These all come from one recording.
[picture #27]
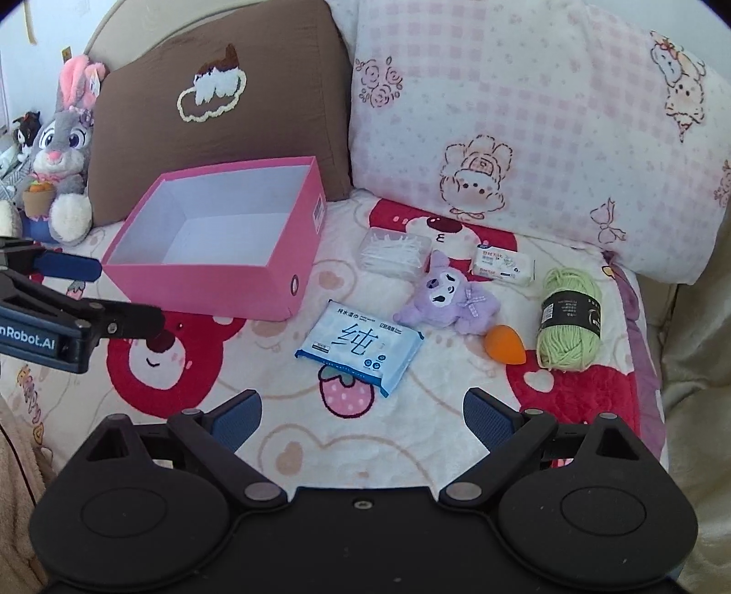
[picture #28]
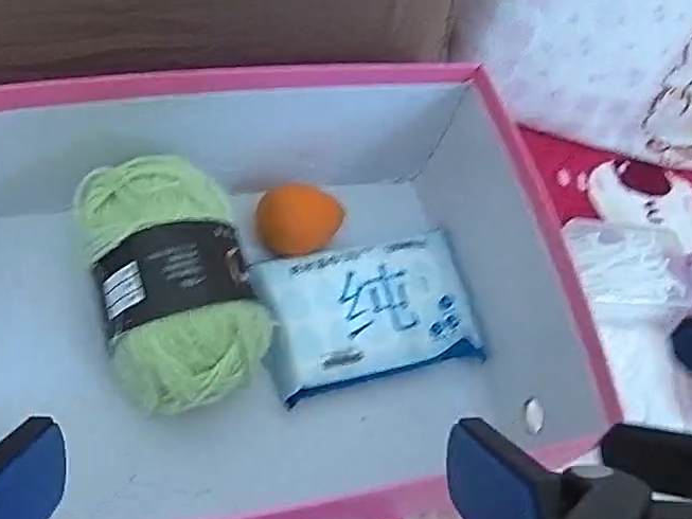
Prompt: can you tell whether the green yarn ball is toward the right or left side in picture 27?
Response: right

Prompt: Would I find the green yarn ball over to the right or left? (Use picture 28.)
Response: left

